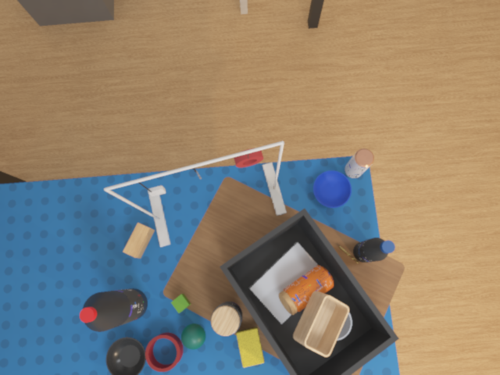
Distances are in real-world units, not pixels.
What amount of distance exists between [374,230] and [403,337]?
871 millimetres

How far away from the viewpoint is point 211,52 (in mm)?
2095

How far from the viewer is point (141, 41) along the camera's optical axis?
2.118m

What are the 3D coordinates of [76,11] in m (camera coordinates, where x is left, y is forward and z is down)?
(0.890, 2.053, -0.902)

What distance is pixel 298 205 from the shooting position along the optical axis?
119.5 centimetres

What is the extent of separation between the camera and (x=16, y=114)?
2045mm

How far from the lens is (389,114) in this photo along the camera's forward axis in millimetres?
2001

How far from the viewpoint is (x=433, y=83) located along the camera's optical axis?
79.99 inches

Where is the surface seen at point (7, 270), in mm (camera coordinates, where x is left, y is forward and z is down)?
(709, 1172, 243)

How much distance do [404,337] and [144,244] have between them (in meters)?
1.274

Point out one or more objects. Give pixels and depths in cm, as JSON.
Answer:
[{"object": "bowl", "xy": [332, 189], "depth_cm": 119.8}]

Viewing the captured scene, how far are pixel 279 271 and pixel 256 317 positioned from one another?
0.514 ft

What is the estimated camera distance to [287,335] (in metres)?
1.114

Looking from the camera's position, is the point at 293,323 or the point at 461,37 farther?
the point at 461,37

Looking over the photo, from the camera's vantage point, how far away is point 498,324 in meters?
1.781

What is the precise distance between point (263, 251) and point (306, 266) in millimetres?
139

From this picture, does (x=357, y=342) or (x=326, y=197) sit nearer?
(x=357, y=342)

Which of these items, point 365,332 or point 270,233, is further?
point 365,332
